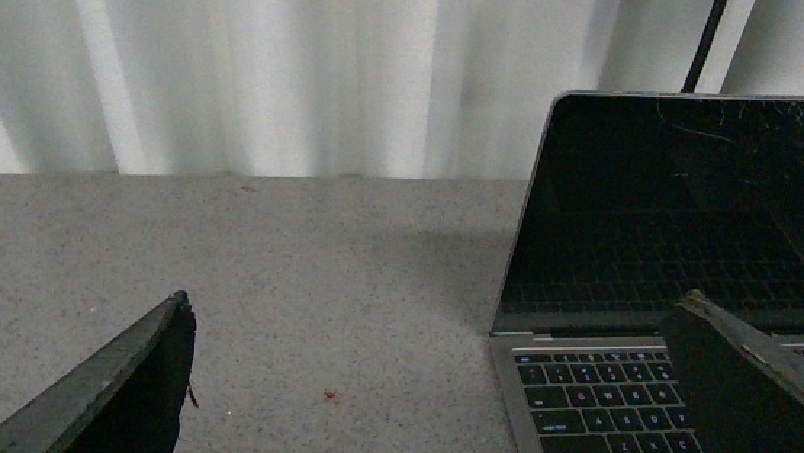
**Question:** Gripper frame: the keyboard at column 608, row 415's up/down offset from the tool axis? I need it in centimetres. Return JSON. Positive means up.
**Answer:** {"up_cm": -24.3}

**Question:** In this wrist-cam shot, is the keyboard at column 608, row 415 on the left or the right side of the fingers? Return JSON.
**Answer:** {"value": "right"}

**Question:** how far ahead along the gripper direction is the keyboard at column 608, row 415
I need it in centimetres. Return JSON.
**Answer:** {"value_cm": 17.3}

